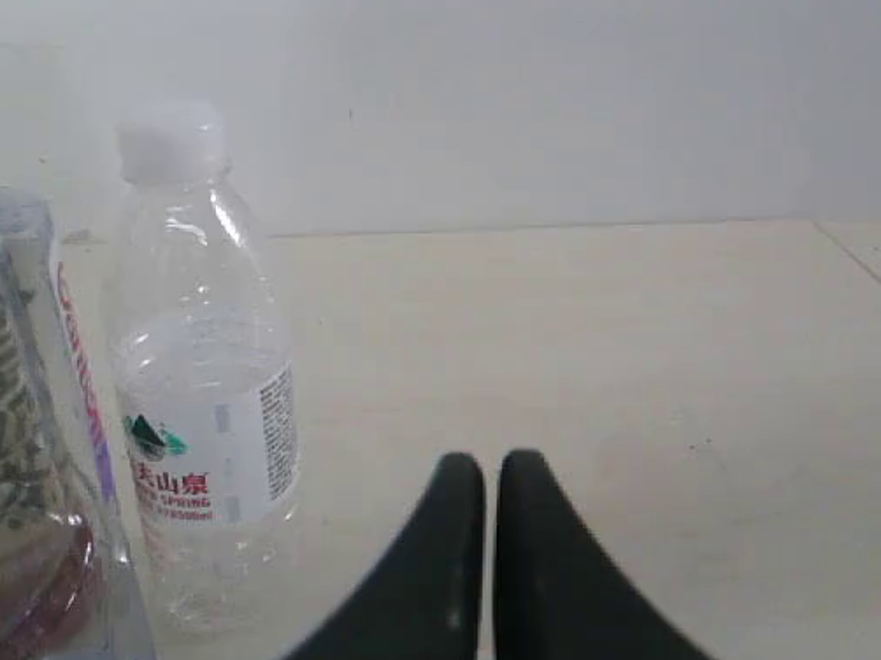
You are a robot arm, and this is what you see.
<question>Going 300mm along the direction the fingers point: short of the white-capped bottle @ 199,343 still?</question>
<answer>No.</answer>
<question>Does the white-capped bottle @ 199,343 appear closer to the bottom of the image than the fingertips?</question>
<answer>No.</answer>
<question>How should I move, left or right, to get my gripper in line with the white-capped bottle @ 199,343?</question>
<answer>Left.</answer>
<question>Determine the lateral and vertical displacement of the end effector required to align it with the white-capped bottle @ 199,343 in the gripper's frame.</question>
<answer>Left by 97mm, then down by 47mm.</answer>
